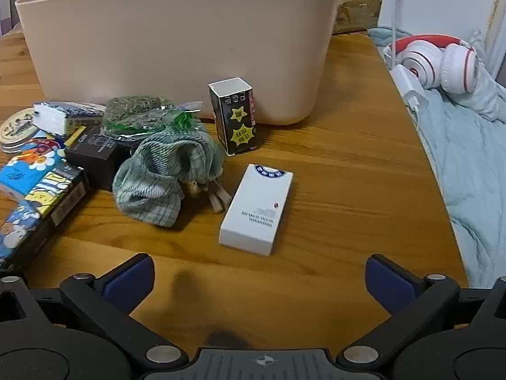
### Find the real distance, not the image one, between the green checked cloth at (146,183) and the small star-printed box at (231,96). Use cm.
8.7

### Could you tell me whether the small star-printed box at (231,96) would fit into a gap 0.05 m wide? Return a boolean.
True

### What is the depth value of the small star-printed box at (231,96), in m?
0.223

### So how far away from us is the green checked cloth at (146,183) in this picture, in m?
0.173

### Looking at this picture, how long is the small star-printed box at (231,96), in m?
0.056

